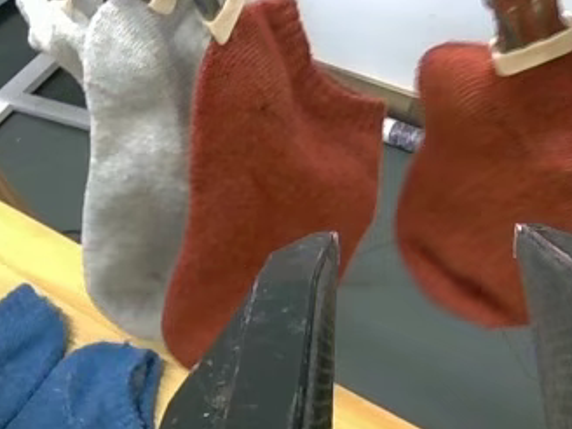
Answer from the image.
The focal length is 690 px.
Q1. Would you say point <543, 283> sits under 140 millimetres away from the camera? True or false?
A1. true

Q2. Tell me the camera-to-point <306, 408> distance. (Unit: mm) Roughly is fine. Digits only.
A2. 66

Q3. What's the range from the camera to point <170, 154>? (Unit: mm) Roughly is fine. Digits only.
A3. 292

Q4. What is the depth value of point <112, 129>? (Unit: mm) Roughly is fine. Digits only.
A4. 283

